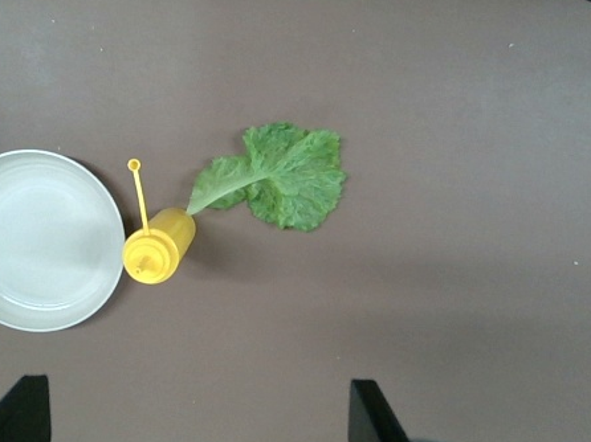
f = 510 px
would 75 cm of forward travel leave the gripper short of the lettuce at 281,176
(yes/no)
no
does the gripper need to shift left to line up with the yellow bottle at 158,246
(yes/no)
yes
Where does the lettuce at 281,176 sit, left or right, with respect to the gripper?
right
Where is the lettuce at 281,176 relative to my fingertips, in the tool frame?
6.0 cm to the right, 4.6 cm up and 38.0 cm forward
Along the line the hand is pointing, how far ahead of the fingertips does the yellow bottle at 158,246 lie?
25.6 cm
